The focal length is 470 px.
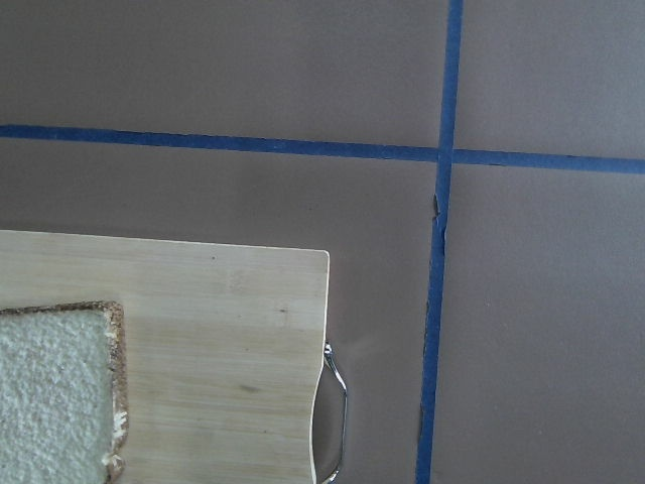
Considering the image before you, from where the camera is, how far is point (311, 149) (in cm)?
34.1

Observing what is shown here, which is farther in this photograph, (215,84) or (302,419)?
(215,84)

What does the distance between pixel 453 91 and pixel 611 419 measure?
259mm

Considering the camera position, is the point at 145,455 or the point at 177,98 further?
the point at 177,98

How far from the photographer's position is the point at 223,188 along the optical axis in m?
0.342

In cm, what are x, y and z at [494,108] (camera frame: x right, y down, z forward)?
(12.3, -9.5, 33.6)

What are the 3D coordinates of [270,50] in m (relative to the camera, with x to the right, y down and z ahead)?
(-0.039, -0.140, 0.344)

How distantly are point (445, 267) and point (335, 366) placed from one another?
0.106 metres

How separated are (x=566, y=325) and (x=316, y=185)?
20.4 centimetres

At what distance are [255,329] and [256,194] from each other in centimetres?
9.7

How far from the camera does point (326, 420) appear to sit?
334mm

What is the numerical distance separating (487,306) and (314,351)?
12.7 cm

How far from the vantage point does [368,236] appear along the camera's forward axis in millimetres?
337

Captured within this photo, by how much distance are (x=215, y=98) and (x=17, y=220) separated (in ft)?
0.568

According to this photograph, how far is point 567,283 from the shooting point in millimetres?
331

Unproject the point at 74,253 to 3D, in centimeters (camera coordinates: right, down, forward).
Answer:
(-17.7, 0.9, 33.1)

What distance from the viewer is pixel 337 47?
342mm

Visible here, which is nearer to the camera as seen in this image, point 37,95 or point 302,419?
point 302,419

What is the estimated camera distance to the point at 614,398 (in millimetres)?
328

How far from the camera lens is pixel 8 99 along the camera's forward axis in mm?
350

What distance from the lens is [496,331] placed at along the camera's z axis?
0.332 m
